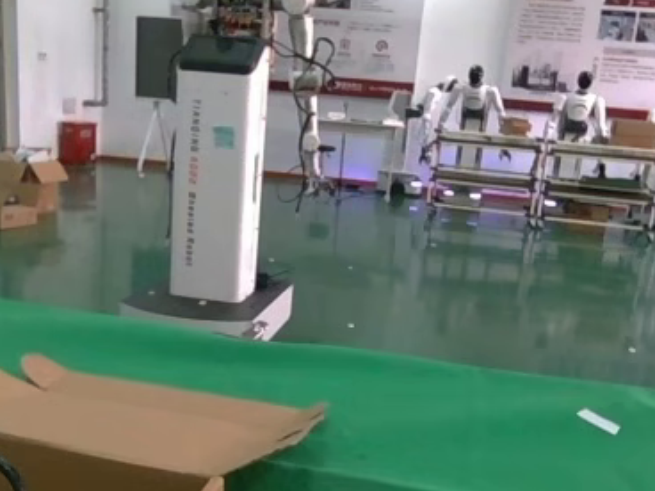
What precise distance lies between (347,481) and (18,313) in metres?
0.536

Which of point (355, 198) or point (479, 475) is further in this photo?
point (355, 198)

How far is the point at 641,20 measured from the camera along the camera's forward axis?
6136 millimetres

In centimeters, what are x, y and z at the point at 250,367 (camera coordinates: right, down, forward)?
(-8.4, 13.3, 75.0)

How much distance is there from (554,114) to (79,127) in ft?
14.807

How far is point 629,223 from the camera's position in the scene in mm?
5934

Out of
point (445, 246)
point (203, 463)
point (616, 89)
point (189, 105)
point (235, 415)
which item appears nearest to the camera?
point (203, 463)

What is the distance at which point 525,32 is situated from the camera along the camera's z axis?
6370mm

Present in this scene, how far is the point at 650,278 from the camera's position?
15.017 feet

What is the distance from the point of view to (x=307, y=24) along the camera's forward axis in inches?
106.64

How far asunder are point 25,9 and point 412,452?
6.787 metres

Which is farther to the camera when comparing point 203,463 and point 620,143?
point 620,143

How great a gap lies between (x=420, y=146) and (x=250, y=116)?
13.490 ft

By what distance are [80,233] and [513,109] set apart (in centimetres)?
395.0

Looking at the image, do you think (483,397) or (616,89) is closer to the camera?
(483,397)

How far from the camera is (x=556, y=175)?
6.005m

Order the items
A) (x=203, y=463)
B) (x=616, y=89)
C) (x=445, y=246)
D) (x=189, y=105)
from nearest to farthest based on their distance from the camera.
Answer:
(x=203, y=463) < (x=189, y=105) < (x=445, y=246) < (x=616, y=89)

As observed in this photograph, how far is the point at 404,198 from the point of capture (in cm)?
649.5

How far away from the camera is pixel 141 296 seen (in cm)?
260.3

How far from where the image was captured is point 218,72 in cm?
245.4

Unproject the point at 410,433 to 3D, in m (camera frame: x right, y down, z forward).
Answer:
(0.073, 0.166, 0.608)

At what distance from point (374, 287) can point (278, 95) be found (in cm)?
278.1

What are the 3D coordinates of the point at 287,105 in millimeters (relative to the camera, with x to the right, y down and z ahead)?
(-356, -1229, 6290)
